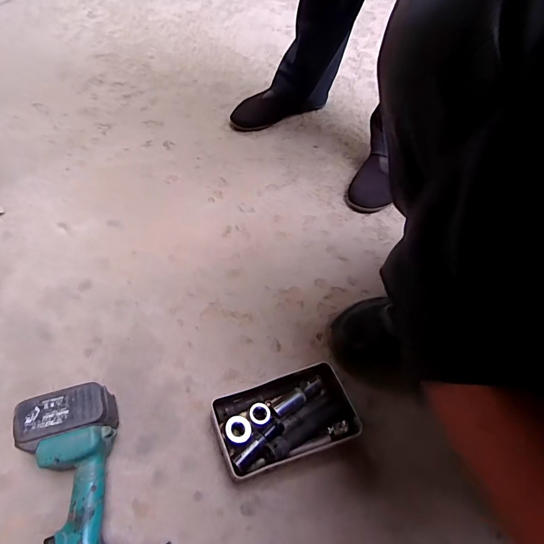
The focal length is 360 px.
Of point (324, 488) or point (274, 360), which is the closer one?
point (324, 488)

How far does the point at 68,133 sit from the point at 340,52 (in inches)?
24.47

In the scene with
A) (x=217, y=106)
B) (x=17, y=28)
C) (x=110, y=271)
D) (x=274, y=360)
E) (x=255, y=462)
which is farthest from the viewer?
(x=17, y=28)

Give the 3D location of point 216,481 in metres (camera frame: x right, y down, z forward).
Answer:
(-0.071, 0.259, 0.411)

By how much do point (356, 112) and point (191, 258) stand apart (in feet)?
1.890

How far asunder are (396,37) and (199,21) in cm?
116.8

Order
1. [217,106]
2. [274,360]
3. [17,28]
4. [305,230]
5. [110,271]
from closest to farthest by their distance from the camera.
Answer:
[274,360] → [110,271] → [305,230] → [217,106] → [17,28]

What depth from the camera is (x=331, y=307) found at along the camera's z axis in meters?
0.590

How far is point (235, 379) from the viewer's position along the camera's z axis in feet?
1.614

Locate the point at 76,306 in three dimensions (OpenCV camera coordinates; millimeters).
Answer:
(-320, 57, 533)

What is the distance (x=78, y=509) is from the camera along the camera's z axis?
1.098ft

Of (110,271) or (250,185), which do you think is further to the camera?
(250,185)

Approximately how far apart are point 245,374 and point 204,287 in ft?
0.541

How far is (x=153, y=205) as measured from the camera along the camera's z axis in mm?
679

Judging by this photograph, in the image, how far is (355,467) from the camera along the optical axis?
0.451 m

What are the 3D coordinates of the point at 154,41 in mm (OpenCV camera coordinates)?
(-357, -673, 1079)

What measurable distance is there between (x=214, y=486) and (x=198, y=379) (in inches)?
5.48

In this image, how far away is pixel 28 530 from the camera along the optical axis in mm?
352

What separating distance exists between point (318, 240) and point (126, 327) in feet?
1.212

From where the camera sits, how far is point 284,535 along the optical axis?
1.269 ft

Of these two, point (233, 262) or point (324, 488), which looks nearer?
point (324, 488)

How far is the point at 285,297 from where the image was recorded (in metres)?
0.594

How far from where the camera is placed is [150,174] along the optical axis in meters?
0.729
